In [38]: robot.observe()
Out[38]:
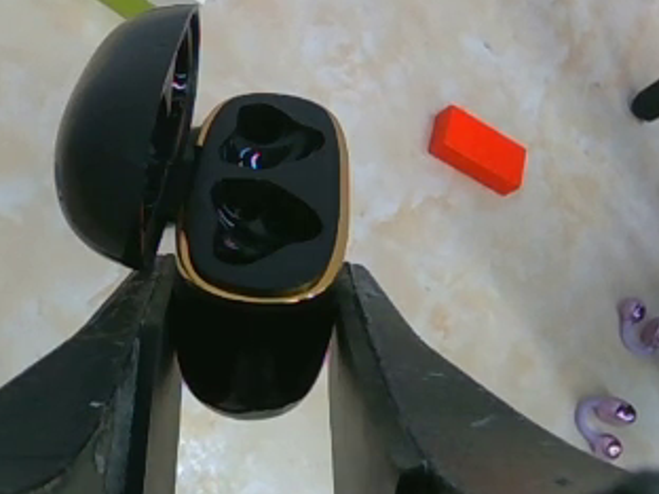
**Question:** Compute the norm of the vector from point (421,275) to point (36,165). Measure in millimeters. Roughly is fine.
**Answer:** Straight line: 186 mm.

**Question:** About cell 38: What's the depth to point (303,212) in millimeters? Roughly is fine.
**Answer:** It's about 126 mm away.

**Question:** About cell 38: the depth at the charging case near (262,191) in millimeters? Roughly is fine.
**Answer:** It's about 128 mm away.

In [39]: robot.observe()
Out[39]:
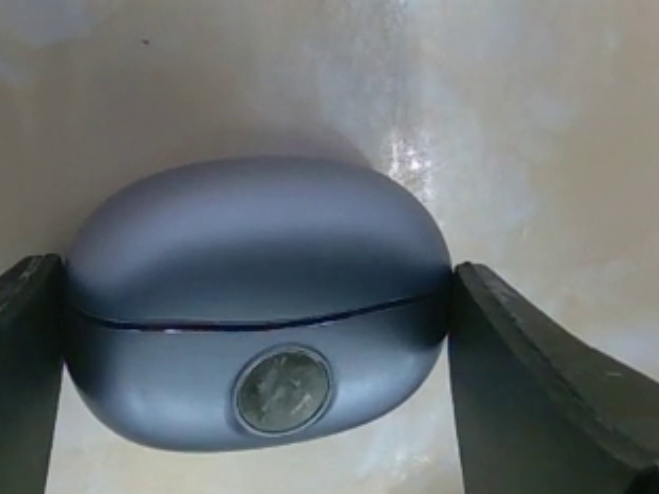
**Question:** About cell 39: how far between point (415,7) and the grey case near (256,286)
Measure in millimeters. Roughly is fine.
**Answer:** About 56 mm.

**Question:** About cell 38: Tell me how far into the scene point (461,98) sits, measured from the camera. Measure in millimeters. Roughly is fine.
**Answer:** Roughly 491 mm.

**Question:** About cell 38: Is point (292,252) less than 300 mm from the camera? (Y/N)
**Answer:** Y.

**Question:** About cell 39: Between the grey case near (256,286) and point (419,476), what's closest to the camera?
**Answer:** Pretty sure it's the grey case near (256,286).

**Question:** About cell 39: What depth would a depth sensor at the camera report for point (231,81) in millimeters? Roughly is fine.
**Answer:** It's 148 mm away.

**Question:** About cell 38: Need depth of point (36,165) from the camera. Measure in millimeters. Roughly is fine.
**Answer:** 353 mm or so.

